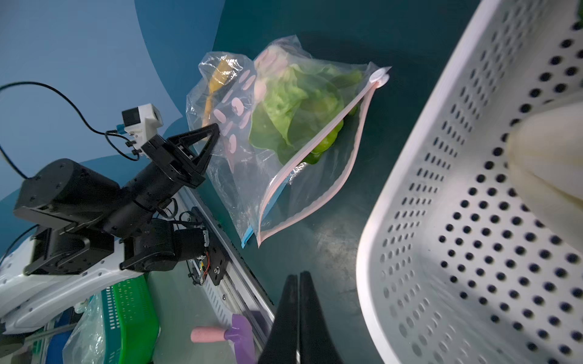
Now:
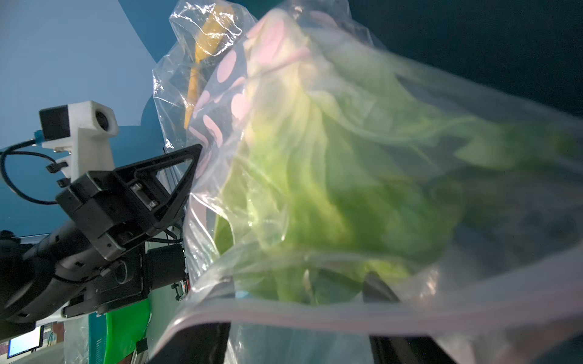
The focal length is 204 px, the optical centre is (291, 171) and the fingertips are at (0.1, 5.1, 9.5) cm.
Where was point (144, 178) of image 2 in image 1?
[184, 144]
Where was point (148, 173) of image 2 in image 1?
[186, 141]
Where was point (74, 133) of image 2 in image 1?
[142, 120]
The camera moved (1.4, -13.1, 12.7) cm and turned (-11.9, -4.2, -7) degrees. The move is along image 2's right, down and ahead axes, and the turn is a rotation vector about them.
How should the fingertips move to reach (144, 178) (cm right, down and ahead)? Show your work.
Same point in image 1: (184, 144)
Lens distortion: small
Corrected for the turn = (184, 144) rotated by (11.9, 4.2, 7) degrees = (204, 88)
Shift in y = 88 - 178 = -90 px
Pixels from centre = 88 - 171 = -83 px
Depth = (focal length * move down - pixels from centre * move ahead) / shift = (204 * (-13.1) - (-83) * 12.7) / (-90) = (-2672.4 - (-1054.1)) / (-90) = -1618.3 / (-90) = 18.0 cm
Right of the camera = (x - centre x) * depth / focal length = (144 - 291) * 18.0 / 204 = -13.0 cm
Down from the camera = (y - centre y) * depth / focal length = (178 - 171) * 18.0 / 204 = 0.6 cm
From the fingertips = (right, down, depth) - fingertips = (-13.0, 0.6, 18.0) - (0.1, 5.1, 9.5) = (-13.1, -4.5, 8.5) cm
Between the fingers? no
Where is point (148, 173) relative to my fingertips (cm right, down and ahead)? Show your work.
Same point in image 1: (186, 141)
Lens distortion: small
Corrected for the turn = (186, 141) rotated by (11.9, 4.2, 7) degrees = (206, 85)
Shift in y = 85 - 173 = -88 px
Pixels from centre = 85 - 171 = -86 px
Depth = (focal length * move down - pixels from centre * move ahead) / shift = (204 * (-13.1) - (-86) * 12.7) / (-88) = (-2672.4 - (-1092.2)) / (-88) = -1580.2 / (-88) = 18.0 cm
Right of the camera = (x - centre x) * depth / focal length = (148 - 291) * 18.0 / 204 = -12.6 cm
Down from the camera = (y - centre y) * depth / focal length = (173 - 171) * 18.0 / 204 = 0.2 cm
From the fingertips = (right, down, depth) - fingertips = (-12.6, 0.2, 18.0) - (0.1, 5.1, 9.5) = (-12.7, -4.9, 8.5) cm
Between the fingers? no
